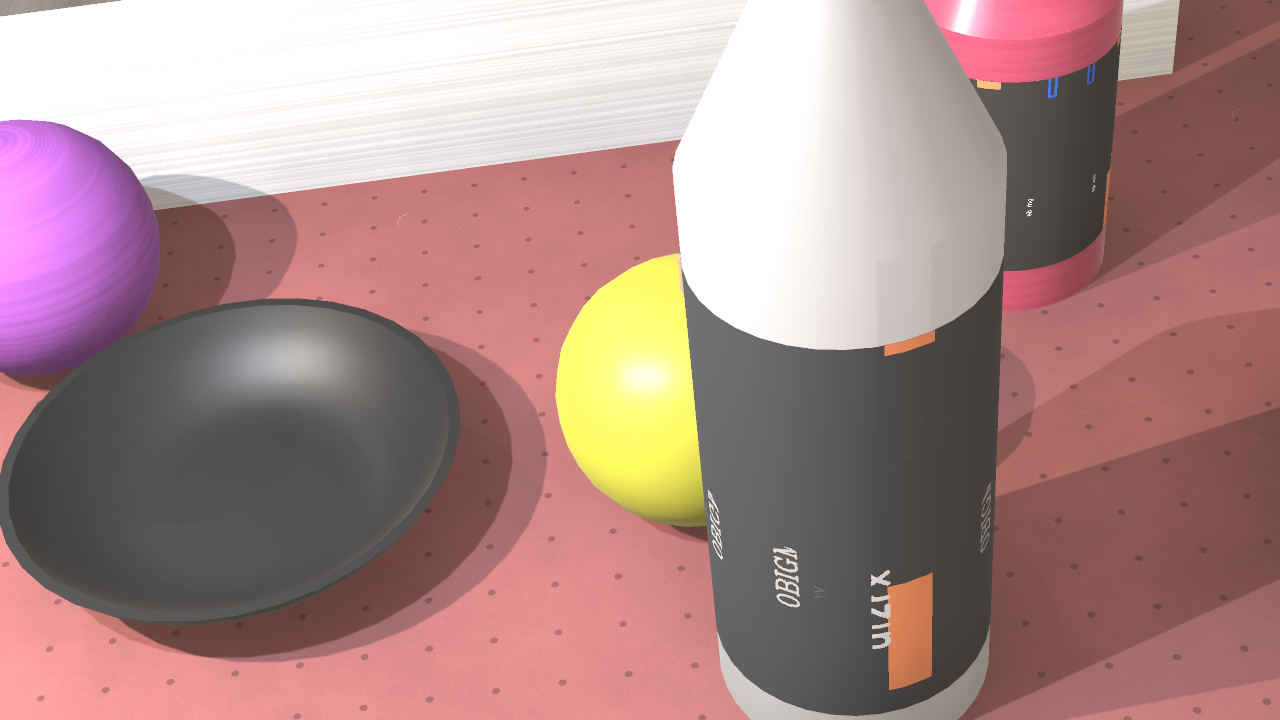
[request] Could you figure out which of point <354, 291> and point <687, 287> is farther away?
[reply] It's point <354, 291>.
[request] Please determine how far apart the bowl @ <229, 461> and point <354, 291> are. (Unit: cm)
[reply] About 8.1 cm apart.
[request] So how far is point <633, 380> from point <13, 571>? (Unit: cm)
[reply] That's roughly 18.0 cm.
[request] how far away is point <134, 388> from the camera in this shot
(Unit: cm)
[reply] 56.1 cm, roughly.
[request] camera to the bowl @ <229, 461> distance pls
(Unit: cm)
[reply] 55.1 cm or so.
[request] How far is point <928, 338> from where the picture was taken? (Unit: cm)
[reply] Maybe 38.2 cm.
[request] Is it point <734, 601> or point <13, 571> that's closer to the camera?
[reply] Point <734, 601>.
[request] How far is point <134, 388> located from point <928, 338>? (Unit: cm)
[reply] I'd say 26.7 cm.
